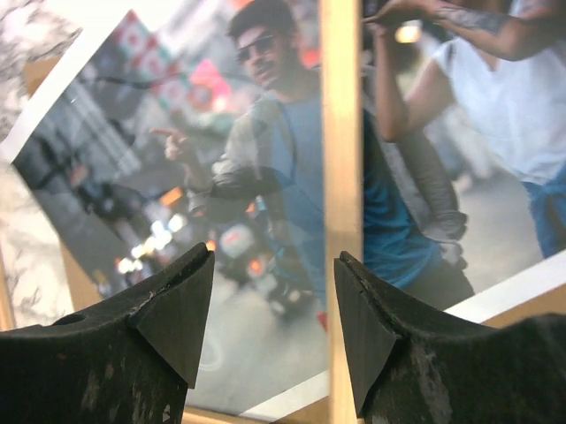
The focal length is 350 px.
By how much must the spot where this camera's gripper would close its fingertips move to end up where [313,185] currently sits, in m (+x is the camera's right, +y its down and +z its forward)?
(0.022, -0.037, 0.060)

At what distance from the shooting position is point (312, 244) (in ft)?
0.711

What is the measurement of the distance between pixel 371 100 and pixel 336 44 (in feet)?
0.114

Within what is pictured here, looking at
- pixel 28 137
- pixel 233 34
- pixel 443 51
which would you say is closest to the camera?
pixel 443 51

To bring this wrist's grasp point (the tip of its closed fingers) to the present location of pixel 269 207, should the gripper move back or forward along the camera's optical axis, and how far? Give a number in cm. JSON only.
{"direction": "forward", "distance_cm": 7.1}

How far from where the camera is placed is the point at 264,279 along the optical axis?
0.231 m

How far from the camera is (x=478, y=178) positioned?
183mm

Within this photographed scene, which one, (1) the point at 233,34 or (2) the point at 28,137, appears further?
(2) the point at 28,137

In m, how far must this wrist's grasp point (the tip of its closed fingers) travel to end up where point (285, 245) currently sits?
0.073

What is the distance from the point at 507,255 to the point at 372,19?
0.479ft

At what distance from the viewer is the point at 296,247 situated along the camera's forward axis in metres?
0.220

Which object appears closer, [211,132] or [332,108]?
[332,108]

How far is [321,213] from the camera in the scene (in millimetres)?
211

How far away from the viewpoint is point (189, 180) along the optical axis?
232mm

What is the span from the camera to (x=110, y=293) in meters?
0.271

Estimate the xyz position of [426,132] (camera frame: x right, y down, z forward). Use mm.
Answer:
(76, -44, 186)

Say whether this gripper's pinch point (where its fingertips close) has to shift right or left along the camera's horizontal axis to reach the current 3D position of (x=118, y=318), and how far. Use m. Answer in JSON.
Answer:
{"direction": "left", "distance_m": 0.031}

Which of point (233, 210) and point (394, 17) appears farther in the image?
point (233, 210)

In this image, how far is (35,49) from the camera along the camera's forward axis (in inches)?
9.96

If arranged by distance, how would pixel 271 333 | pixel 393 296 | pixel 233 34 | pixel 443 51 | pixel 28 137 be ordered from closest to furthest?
pixel 393 296
pixel 443 51
pixel 233 34
pixel 271 333
pixel 28 137

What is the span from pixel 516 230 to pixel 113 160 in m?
0.258

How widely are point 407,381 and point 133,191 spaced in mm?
231

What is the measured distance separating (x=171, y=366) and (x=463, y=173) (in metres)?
0.167

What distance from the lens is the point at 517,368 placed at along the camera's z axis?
0.126 feet

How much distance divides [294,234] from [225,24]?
13.3 cm

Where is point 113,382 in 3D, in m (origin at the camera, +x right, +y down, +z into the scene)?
(-0.033, 0.032, 0.066)

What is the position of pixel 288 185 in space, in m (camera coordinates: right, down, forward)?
(0.002, -0.018, 0.214)
